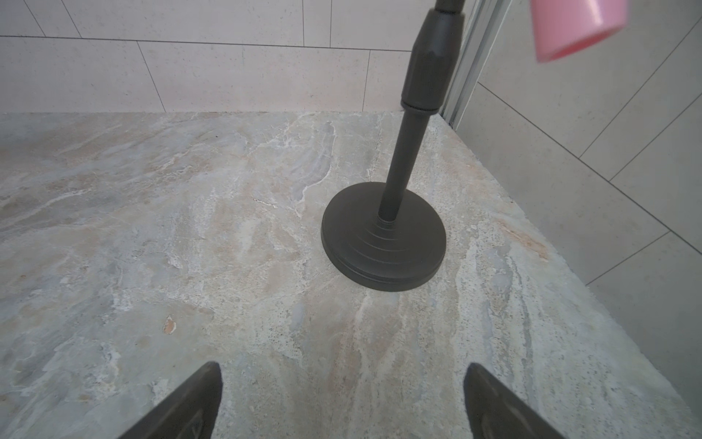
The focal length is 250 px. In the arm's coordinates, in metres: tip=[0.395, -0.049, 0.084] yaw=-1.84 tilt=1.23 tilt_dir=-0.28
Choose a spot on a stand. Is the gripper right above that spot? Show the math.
Stand: at (384, 233)
Where the gripper would land: (334, 414)
Gap right in the image: about 0.038 m
Gap up in the image: about 0.117 m
Image right, in the arm's axes = (cos(yaw), sin(yaw)) = (cos(-1.84), sin(-1.84)) = (-0.266, -0.964)
Image up, in the arm's axes = (-sin(yaw), cos(yaw)) = (0.964, -0.266)
Move = gap right * image right + gap up * image up = 0.038 * (-0.266, -0.964) + 0.117 * (0.964, -0.266) = (0.103, -0.068) m
Goal = tip + move = (0.395, -0.049) + (0.103, -0.068) = (0.498, -0.117) m
Distance to move = sqrt(0.103^2 + (-0.068)^2) = 0.123 m
Lined up (within 0.02 m)? 0.123 >= 0.02, so no
